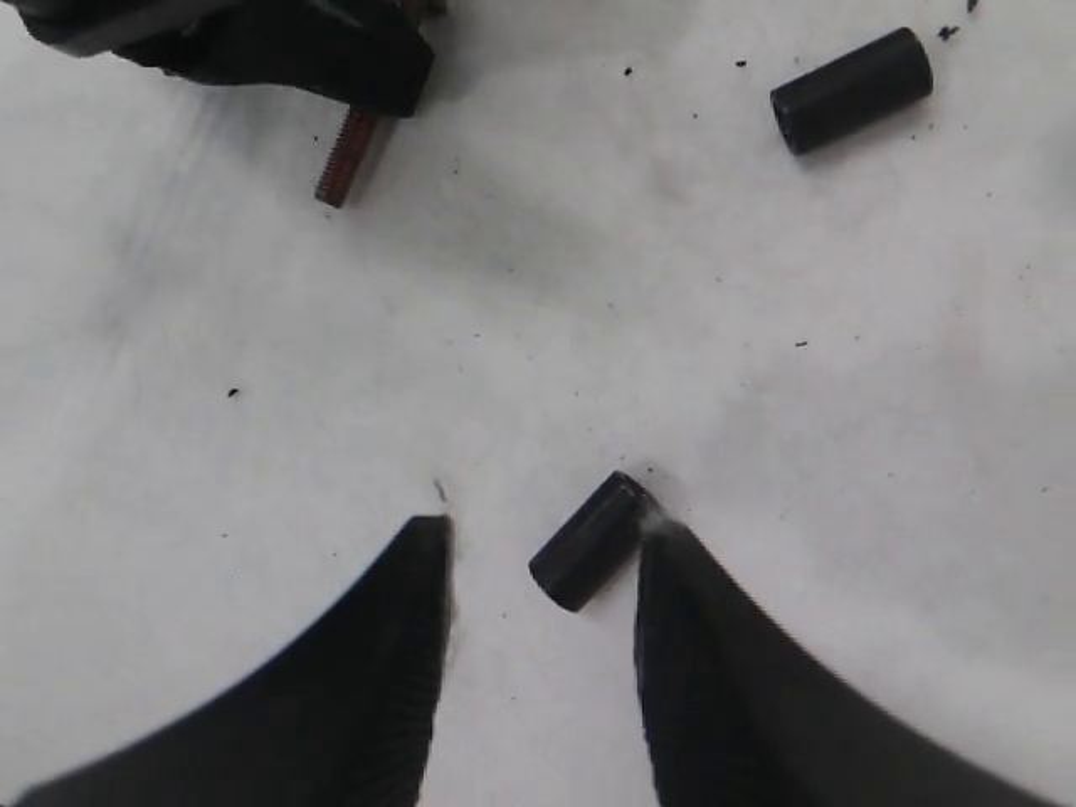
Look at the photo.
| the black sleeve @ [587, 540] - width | 0.7 inches |
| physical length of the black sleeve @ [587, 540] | 1.4 inches |
